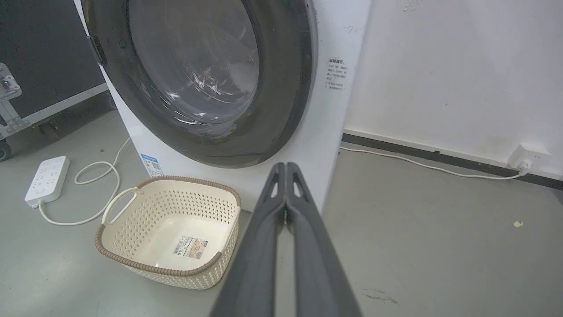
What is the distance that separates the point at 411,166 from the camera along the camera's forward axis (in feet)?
2.896

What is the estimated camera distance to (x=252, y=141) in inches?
16.33

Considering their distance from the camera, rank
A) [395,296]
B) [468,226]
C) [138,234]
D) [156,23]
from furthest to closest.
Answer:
[468,226]
[138,234]
[395,296]
[156,23]

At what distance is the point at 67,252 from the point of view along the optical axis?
22.76 inches

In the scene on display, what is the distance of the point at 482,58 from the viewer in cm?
65.4

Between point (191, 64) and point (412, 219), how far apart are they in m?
0.780

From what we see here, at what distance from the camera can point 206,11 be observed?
391 mm

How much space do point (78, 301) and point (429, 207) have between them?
1.043m

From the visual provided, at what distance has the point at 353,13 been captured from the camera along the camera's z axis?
0.281m

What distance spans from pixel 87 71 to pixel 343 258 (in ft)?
4.542

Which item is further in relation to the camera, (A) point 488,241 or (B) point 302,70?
(A) point 488,241

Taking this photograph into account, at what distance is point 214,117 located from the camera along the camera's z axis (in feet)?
1.641

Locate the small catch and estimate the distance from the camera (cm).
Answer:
[98, 50], 43.7 cm

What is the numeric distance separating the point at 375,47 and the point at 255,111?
0.612 m

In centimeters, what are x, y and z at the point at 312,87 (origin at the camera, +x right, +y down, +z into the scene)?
(5.1, -11.0, 34.0)

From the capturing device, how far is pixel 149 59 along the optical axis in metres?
0.477

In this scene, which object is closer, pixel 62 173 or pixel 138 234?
pixel 138 234

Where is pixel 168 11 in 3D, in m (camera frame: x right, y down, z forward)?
(-0.223, -0.292, 0.416)
